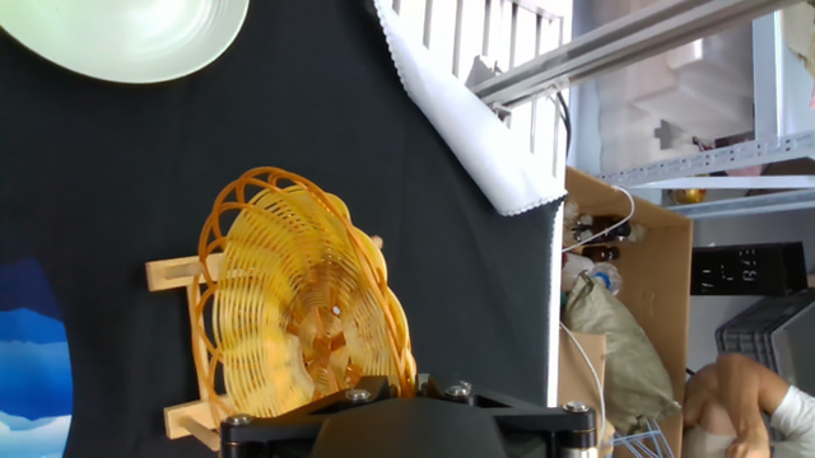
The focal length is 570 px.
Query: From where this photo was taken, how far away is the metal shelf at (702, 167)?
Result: roughly 142.4 centimetres
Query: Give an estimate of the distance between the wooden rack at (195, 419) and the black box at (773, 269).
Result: roughly 196.3 centimetres
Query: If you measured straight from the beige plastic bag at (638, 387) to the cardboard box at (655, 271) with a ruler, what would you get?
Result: roughly 44.3 centimetres
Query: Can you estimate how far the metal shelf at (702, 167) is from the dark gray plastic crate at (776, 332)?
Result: roughly 137.5 centimetres
